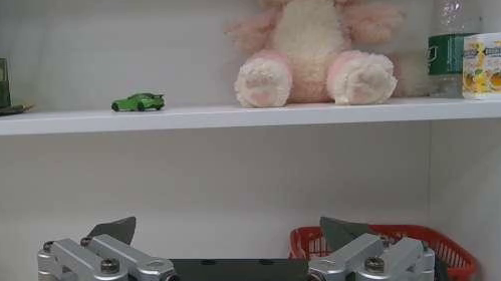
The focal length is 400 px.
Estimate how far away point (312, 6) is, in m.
0.555
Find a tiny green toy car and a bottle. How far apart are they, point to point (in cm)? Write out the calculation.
Tiny green toy car: at (141, 102), depth: about 52.8 cm
Bottle: at (458, 20), depth: about 52.4 cm
Gap in the image plane: about 43.9 cm
Depth gap = 52.8 - 52.4 = 0.4 cm
Distance = sqrt(gap in the image plane^2 + depth gap^2) = sqrt(43.9^2 + 0.4^2) = 43.9 cm
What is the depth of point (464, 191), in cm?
58.4
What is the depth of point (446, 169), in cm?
63.4
